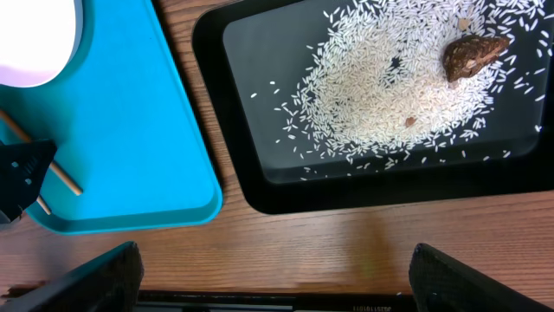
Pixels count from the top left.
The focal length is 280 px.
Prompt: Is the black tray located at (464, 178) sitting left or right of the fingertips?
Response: right

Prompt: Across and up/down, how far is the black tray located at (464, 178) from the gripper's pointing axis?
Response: 17.0 centimeters right and 5.2 centimeters down

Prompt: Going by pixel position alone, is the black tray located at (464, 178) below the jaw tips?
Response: no

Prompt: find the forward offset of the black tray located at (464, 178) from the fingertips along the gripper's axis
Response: roughly 14.9 centimeters

